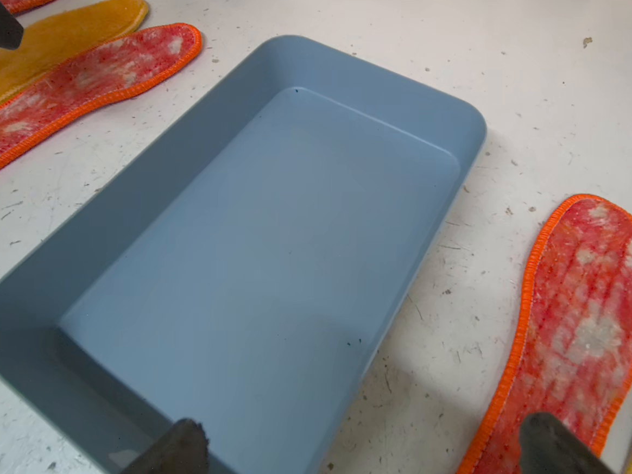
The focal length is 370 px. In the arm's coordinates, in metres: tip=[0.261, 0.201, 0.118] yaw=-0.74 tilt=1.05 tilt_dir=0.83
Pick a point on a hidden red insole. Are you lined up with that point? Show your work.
Hidden red insole: pixel (582, 333)
Where the gripper would land if lowered vertically: (356, 465)
Error right in the picture ~ 0.134 m
Error up in the picture ~ 0.064 m
Picture right, in the arm's axes = (cos(yaw), sin(yaw)) = (cos(-0.74), sin(-0.74)) = (0.738, -0.674)
Picture up, in the arm's axes = (-sin(yaw), cos(yaw)) = (0.674, 0.738)
Move = error right * picture right + error up * picture up = 0.134 * (0.738, -0.674) + 0.064 * (0.674, 0.738) = (0.142, -0.043) m
Goal = tip + move = (0.261, 0.201) + (0.142, -0.043) = (0.403, 0.158) m
Distance to move = sqrt(0.142**2 + (-0.043)**2) = 0.148 m
Lined up (within 0.02 m)? 0.148 >= 0.02, so no
